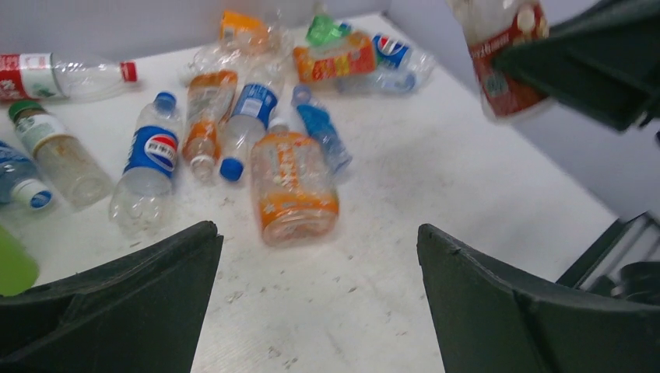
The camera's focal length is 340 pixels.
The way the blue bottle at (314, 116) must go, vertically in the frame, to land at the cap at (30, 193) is down.
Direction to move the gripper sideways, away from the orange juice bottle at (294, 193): right.
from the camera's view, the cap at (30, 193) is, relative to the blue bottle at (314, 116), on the left.
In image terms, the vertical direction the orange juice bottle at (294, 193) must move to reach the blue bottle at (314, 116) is up.
